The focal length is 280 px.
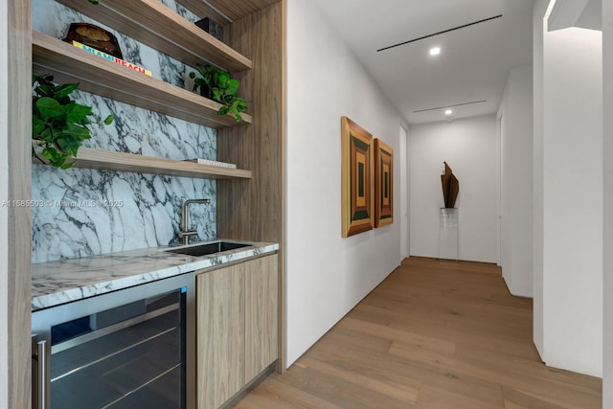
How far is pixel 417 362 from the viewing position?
1.98 meters

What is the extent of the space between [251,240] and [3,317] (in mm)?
1268

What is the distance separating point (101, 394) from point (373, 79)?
12.3 ft

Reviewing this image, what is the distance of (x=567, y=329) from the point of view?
1.89 meters

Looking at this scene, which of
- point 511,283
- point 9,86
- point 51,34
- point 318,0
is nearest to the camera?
point 9,86

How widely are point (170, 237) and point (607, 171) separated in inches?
78.6

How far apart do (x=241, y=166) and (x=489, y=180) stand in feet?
16.0

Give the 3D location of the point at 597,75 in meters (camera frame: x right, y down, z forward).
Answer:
(1.82, -0.81, 1.78)

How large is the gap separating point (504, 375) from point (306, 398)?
1.30m

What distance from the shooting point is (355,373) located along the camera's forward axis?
1.86m

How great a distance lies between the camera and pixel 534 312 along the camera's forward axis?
220cm

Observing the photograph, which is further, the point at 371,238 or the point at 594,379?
the point at 371,238

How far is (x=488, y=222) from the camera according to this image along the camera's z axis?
510 centimetres

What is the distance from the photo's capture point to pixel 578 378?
1814mm

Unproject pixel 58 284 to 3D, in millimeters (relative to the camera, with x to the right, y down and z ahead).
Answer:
(-790, 257, 902)

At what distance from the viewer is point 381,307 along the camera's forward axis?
301cm

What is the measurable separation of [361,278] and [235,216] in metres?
1.79

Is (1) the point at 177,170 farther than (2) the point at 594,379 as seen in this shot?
No

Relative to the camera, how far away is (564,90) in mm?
1853

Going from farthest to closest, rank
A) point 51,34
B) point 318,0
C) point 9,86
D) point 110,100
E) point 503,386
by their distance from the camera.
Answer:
1. point 318,0
2. point 503,386
3. point 110,100
4. point 51,34
5. point 9,86

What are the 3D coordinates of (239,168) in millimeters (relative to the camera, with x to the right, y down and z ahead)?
(-464, -254, 1974)

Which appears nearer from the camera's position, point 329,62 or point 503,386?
point 503,386

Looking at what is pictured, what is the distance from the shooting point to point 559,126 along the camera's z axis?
6.10 ft
